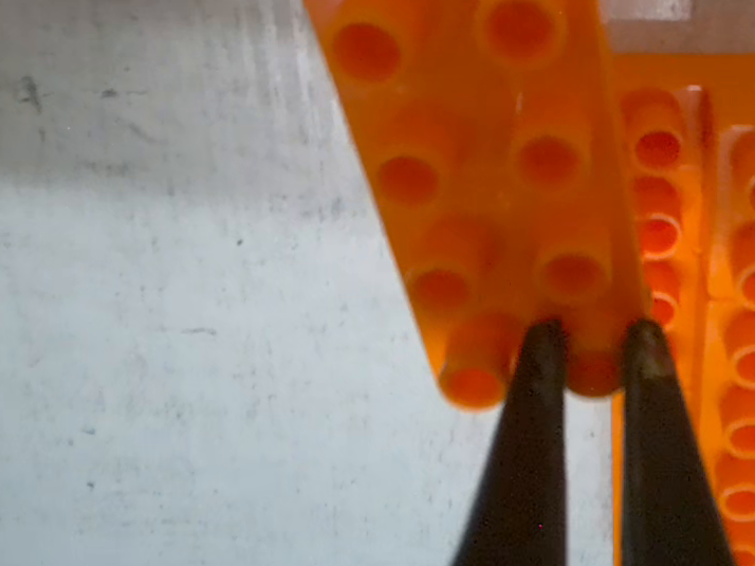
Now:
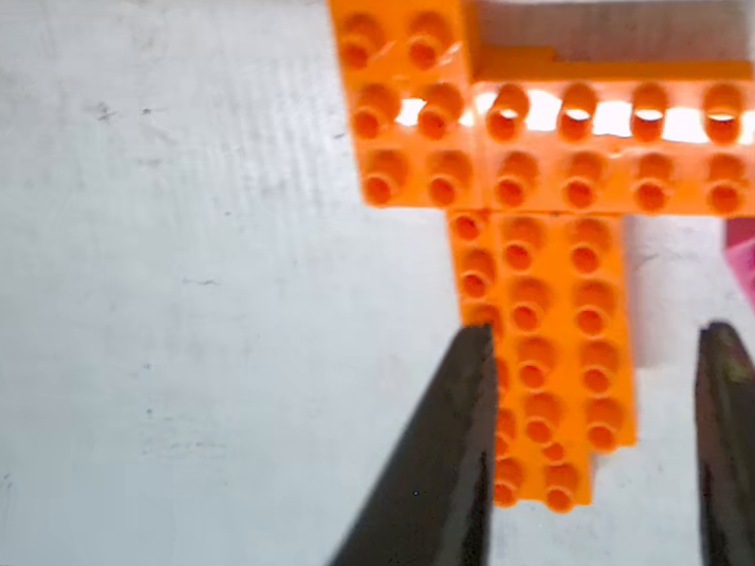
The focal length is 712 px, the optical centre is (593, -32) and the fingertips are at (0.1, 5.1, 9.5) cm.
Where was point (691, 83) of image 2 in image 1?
out of view
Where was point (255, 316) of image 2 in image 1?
[270, 372]
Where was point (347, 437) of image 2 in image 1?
[392, 510]
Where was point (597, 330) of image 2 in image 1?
out of view
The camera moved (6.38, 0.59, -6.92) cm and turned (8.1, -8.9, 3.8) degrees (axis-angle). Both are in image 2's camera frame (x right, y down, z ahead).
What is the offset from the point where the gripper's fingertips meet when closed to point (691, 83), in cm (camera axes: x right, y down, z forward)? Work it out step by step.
Same point in image 1: out of view, so can't triangulate
Estimated depth ≈ 15.2 cm
Right of the camera ≈ 2.1 cm
Down from the camera ≈ 2.3 cm
Offset = (right, down, depth) - fingertips = (2.1, 2.3, 15.2) - (0.1, 5.1, 9.5) = (2.0, -2.8, 5.7) cm
Would closing now pinch that exact spot? no
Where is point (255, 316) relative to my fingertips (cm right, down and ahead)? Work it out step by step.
Same point in image 1: (270, 372)
Lens distortion: small
Without the rotation = (270, 372) rotated by (-8.1, 8.9, -3.8) degrees = (403, 508)
Shift in y = 508 - 316 = 192 px
Pixels from centre = 508 - (-32) = 540 px
Depth = (focal length · move down - pixels from centre · move ahead) / shift = (712 · 0.59 - 540 · (-6.92)) / 192 = (420.08 - (-3736.8)) / 192 = 4156.88 / 192 = 21.7 cm
Right of the camera ≈ -10.4 cm
Down from the camera ≈ 9.9 cm
Offset = (right, down, depth) - fingertips = (-10.4, 9.9, 21.7) - (0.1, 5.1, 9.5) = (-10.5, 4.8, 12.2) cm
Would closing now pinch that exact spot? no
